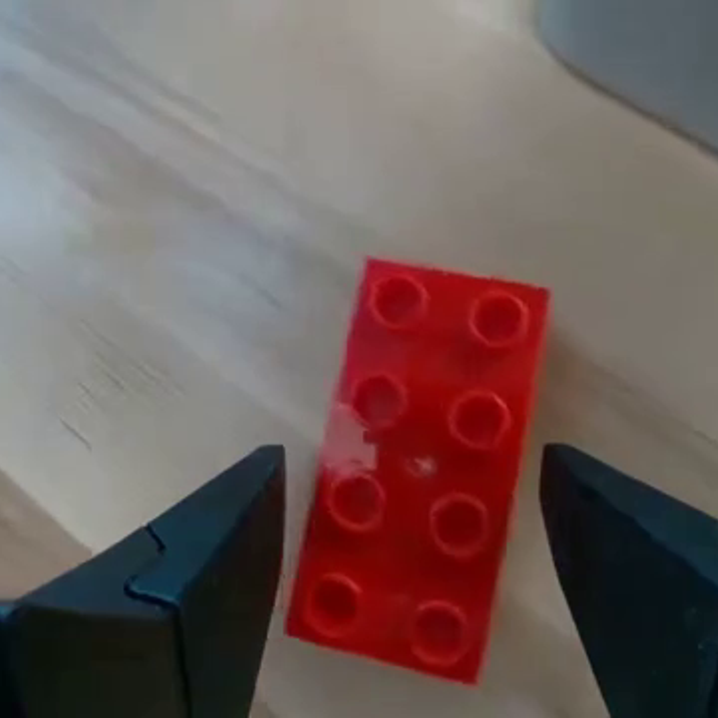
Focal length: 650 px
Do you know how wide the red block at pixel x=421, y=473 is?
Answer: Roughly 0.031 m
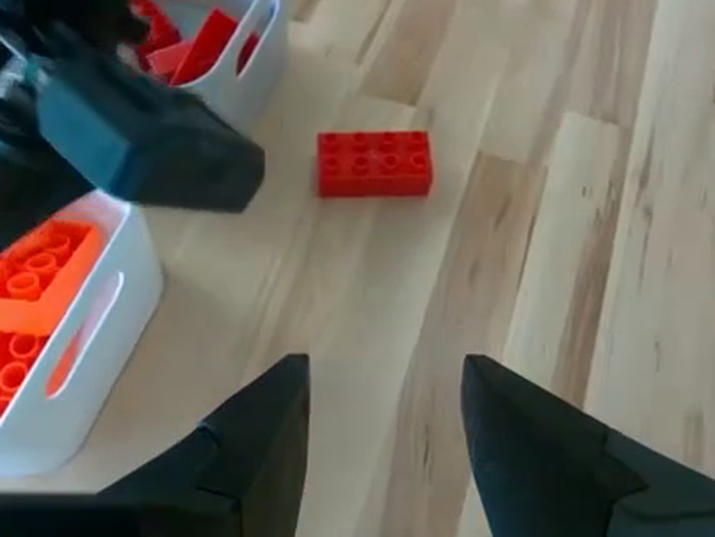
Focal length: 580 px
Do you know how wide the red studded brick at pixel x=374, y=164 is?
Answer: Roughly 0.037 m
